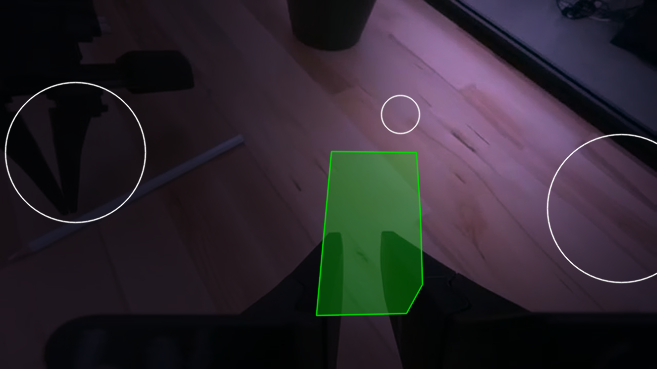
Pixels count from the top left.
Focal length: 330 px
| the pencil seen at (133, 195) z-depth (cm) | 24.9 |
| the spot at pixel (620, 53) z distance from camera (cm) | 201.5 |
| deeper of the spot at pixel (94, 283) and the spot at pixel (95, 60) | spot at pixel (95, 60) |
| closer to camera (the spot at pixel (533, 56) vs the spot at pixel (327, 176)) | spot at pixel (327, 176) |
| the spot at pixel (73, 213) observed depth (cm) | 22.7 |
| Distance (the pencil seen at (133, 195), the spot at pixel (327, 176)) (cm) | 15.0 |
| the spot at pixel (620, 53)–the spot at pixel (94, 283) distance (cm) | 278.3 |
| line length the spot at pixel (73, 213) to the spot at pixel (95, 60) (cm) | 17.9 |
